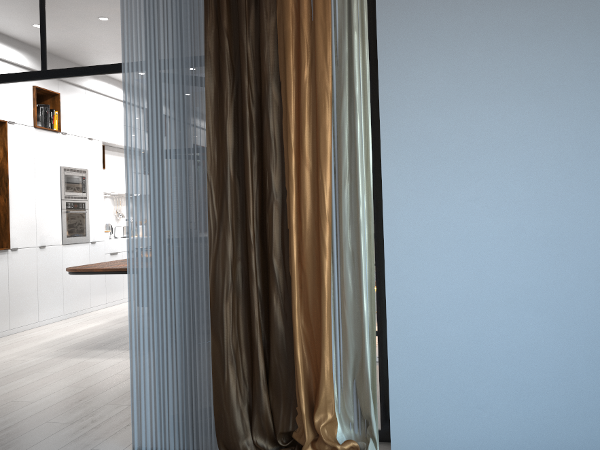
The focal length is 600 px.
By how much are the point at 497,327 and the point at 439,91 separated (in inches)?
46.3

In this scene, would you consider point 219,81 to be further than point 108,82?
No

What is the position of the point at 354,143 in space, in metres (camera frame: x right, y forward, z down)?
(0.27, 2.95, -0.40)

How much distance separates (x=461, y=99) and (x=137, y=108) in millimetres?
1702

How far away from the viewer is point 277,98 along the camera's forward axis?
3021 millimetres

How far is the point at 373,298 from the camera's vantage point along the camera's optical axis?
2.94m

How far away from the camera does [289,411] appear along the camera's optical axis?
298cm

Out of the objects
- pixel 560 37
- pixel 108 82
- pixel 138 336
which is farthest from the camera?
pixel 108 82

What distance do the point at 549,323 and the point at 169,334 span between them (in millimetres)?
1908

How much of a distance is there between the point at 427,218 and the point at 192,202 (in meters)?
1.21

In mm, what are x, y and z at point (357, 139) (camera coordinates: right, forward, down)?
(276, 2889, -415)

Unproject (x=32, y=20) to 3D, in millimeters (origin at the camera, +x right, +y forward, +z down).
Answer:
(-1629, 3690, -1251)

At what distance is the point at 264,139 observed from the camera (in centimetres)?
301

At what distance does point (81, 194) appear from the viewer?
322 inches

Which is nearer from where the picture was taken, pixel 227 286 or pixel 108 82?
pixel 227 286

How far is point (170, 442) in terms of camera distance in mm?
3217

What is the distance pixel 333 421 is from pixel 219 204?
119 centimetres

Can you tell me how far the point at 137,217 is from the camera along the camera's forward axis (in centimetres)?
325

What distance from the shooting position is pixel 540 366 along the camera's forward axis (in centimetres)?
284

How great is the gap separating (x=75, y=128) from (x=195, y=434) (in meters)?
5.98

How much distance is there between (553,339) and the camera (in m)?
2.82

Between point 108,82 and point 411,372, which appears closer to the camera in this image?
point 411,372

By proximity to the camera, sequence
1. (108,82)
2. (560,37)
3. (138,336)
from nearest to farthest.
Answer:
1. (560,37)
2. (138,336)
3. (108,82)
